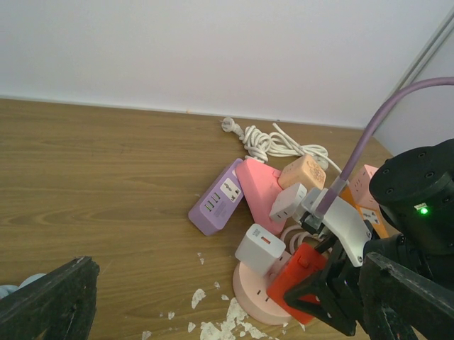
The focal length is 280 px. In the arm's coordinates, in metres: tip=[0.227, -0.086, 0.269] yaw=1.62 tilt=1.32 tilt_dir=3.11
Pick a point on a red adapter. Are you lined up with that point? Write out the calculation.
Red adapter: at (306, 261)
Where the gripper would land if lowered straight down: below the image
Offset right in the image ≈ 0.151 m
Offset up in the image ≈ 0.133 m
Image right, in the arm's axes = (cos(yaw), sin(yaw)) = (cos(1.62), sin(1.62)) = (-0.049, 0.999)
Image up, in the arm's axes = (-sin(yaw), cos(yaw)) = (-0.999, -0.049)
Move = offset right × image right + offset up × image up = 0.151 × (-0.049, 0.999) + 0.133 × (-0.999, -0.049) = (-0.140, 0.144) m
New position = tip + move = (0.227, -0.086) + (-0.140, 0.144) = (0.087, 0.058) m
Length of the move = √((-0.140)² + 0.144²) = 0.201 m
Lined up (within 0.02 m)? 0.201 ≥ 0.02, so no
